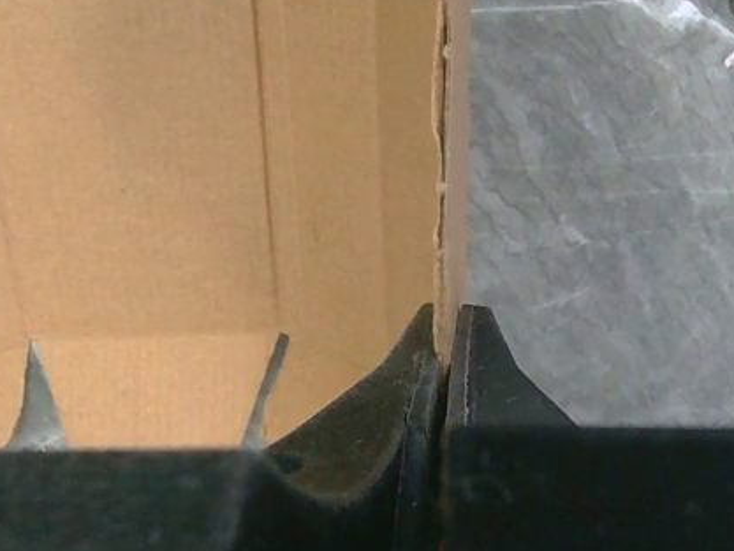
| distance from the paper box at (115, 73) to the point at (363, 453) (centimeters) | 21.7 |
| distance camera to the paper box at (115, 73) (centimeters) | 26.1 |
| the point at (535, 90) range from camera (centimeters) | 30.0 |
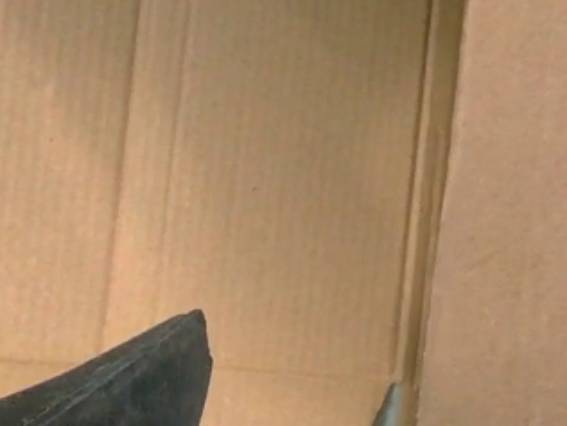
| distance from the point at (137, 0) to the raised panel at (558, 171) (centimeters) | 15.7 |
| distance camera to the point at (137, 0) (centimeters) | 26.1 |
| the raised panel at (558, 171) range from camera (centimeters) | 15.6 |
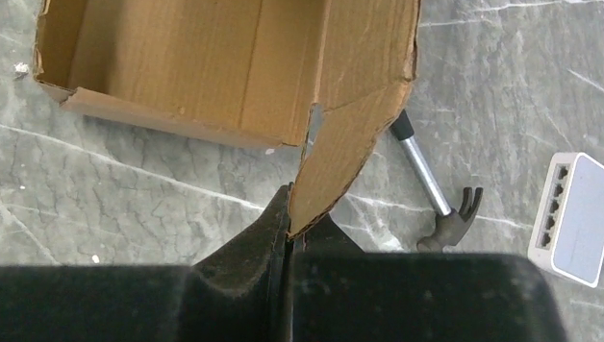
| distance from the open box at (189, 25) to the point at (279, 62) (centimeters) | 5.2 |
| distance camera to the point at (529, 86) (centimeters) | 34.7 |
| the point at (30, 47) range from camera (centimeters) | 19.9 |
